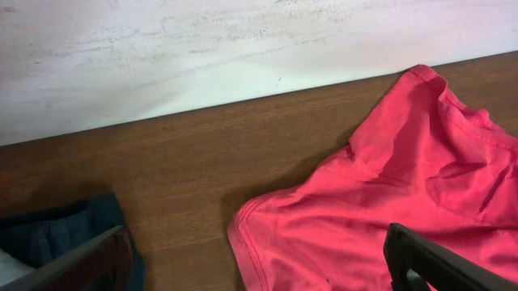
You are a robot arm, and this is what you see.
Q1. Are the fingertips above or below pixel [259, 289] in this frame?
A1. Above

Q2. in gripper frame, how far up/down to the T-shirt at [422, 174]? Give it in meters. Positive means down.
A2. 0.080

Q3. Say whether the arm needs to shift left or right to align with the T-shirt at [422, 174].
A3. right

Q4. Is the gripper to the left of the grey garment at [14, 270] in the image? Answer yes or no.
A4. No

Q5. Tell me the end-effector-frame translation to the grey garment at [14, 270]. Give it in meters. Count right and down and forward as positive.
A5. (-0.194, 0.108, 0.071)

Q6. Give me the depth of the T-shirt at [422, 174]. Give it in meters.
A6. 0.284

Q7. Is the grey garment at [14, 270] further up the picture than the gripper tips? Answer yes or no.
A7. No

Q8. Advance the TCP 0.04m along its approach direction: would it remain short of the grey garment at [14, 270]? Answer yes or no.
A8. Yes

